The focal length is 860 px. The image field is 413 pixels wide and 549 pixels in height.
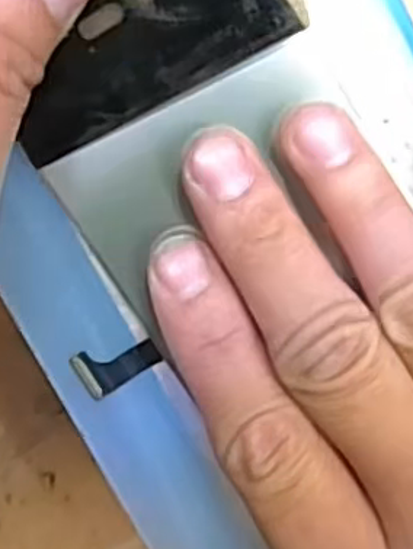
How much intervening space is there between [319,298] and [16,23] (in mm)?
80

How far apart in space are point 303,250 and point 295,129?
1.00 inches

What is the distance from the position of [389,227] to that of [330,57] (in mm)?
43

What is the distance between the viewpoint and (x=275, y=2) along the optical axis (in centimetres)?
17.6

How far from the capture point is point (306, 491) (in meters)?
0.178

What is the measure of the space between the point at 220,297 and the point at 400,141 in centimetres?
5.4

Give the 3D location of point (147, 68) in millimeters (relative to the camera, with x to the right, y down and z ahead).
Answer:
(-13, -43, 179)

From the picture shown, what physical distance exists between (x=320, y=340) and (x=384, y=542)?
1.59 inches

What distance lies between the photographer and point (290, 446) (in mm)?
179

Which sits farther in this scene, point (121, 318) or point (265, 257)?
point (121, 318)

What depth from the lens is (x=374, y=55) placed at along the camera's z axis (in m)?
0.188

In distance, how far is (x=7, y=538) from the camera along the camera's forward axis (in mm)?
354

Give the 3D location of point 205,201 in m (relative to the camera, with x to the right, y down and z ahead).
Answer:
(0.000, -0.016, 0.181)

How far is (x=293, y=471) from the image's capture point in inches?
7.03

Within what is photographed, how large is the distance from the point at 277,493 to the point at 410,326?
0.138ft

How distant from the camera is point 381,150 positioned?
19.3 cm

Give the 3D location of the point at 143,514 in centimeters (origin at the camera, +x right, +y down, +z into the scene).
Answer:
(-1.4, 5.4, 21.1)

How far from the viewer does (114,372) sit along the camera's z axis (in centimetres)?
20.2

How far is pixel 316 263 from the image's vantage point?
179 mm
